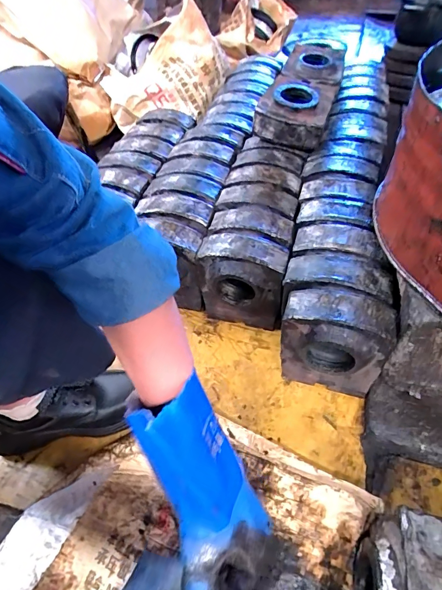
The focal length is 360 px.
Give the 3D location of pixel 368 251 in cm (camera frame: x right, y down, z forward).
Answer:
(23.7, -7.0, 57.5)

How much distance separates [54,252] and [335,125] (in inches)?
34.02

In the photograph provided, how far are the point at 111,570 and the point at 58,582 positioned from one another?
6.9 cm

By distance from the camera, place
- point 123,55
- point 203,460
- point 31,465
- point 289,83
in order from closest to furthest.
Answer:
point 203,460 < point 31,465 < point 289,83 < point 123,55

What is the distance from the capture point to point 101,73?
129.7 cm

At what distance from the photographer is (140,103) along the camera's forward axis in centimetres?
123.1

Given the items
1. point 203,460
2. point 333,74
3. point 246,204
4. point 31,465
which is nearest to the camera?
point 203,460

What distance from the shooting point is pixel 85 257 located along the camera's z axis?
26.8 centimetres

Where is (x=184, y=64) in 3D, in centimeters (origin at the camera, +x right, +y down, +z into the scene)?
(-12.5, -79.9, 124.0)

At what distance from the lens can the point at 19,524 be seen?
0.489m

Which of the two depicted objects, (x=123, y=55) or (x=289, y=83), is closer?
(x=289, y=83)

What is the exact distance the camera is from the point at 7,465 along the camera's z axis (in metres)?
0.559

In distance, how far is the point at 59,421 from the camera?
1.764 ft

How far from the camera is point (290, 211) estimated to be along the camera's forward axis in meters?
0.673

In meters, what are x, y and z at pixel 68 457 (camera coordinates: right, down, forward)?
(-0.238, 0.253, 0.558)

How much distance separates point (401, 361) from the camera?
0.540m

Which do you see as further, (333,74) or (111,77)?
(111,77)

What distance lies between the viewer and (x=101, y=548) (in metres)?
0.470

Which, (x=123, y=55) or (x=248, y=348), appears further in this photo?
(x=123, y=55)

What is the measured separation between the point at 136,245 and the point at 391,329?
1.225 ft

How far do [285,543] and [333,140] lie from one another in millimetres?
810

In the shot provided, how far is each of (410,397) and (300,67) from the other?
98.9 cm

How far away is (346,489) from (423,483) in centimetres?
12.3
